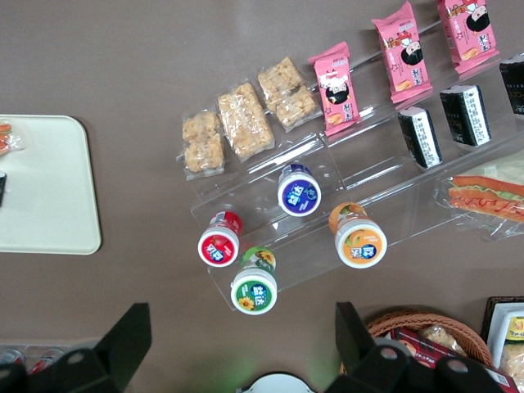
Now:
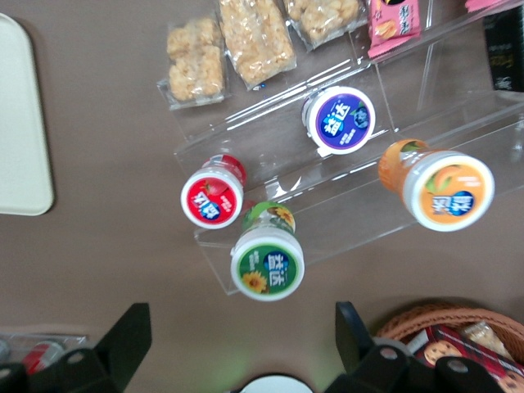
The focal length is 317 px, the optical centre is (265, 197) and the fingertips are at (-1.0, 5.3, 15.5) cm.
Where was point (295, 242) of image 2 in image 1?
[271, 277]
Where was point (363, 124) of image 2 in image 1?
[313, 197]
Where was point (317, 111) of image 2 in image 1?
[282, 190]
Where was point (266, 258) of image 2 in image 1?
[252, 288]
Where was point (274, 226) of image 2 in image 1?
[257, 267]
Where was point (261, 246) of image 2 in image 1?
[248, 281]
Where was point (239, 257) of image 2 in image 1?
[235, 288]
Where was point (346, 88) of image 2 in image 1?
[300, 176]
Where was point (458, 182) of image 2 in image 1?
[364, 239]
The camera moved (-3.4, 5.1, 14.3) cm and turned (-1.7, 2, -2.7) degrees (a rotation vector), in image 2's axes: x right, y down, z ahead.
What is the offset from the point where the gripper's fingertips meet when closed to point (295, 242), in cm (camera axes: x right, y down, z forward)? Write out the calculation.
Match in image 1: (271, 277)
Lens distortion: small
Corrected for the turn = (271, 277) rotated by (1.7, -2, 2.7) degrees = (256, 267)
Shift in x = 256 - 295 = -39 px
Pixels from centre = 256 - 265 = -9 px
Depth = (focal length * move right - pixels from centre * move ahead) / shift = (317 * (-3.4) - (-9) * 14.3) / (-39) = (-1077.8 - (-128.7)) / (-39) = -949.1 / (-39) = 24.3 cm
Right of the camera = (x - centre x) * depth / focal length = (295 - 265) * 24.3 / 317 = 2.3 cm
Down from the camera = (y - centre y) * depth / focal length = (242 - 197) * 24.3 / 317 = 3.4 cm
Offset = (right, down, depth) - fingertips = (2.3, 3.4, 24.3) - (-1.0, 5.3, 15.5) = (3.3, -1.9, 8.8) cm
Would closing now pinch that exact spot? no
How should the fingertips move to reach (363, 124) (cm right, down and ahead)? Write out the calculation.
Match in image 1: (313, 197)
Lens distortion: small
Corrected for the turn = (313, 197) rotated by (1.7, -2, 2.7) degrees = (302, 190)
Shift in y = 190 - 124 = 66 px
Pixels from centre = 190 - 197 = -7 px
Depth = (focal length * move down - pixels from centre * move ahead) / shift = (317 * 5.1 - (-7) * 14.3) / 66 = (1616.7 - (-100.1)) / 66 = 1716.8 / 66 = 26.0 cm
Right of the camera = (x - centre x) * depth / focal length = (363 - 265) * 26.0 / 317 = 8.0 cm
Down from the camera = (y - centre y) * depth / focal length = (124 - 197) * 26.0 / 317 = -6.0 cm
Offset = (right, down, depth) - fingertips = (8.0, -6.0, 26.0) - (-1.0, 5.3, 15.5) = (9.0, -11.3, 10.5) cm
Would closing now pinch that exact spot? no
